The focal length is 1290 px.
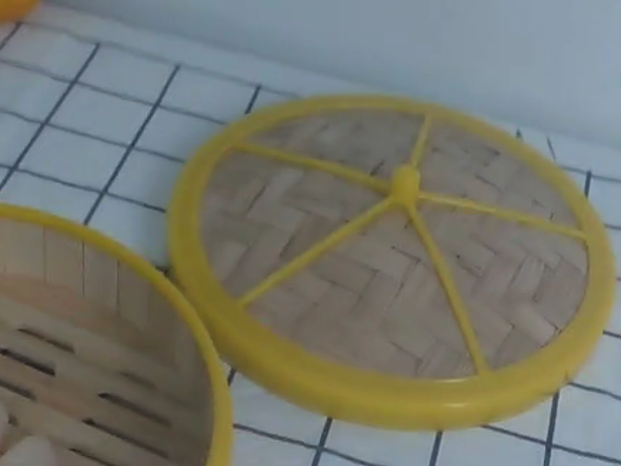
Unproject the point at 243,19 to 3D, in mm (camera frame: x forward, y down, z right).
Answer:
(769, -127, -40)

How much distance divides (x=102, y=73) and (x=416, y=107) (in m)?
0.190

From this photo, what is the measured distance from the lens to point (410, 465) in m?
0.558

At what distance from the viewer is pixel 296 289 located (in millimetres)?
581

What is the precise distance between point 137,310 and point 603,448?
217mm

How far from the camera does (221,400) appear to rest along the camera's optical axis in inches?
19.13

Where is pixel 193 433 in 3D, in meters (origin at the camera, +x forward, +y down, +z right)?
(0.496, 0.077, -0.045)

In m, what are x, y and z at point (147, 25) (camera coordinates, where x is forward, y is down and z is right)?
(0.789, -0.126, -0.099)

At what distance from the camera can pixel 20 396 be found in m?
0.511

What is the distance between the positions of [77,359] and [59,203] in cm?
15.0

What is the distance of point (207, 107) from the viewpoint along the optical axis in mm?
744

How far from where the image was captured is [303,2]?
752 millimetres

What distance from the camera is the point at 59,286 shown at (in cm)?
55.5

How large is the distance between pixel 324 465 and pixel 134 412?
0.090 m

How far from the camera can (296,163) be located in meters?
0.647

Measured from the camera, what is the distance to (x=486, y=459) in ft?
1.859
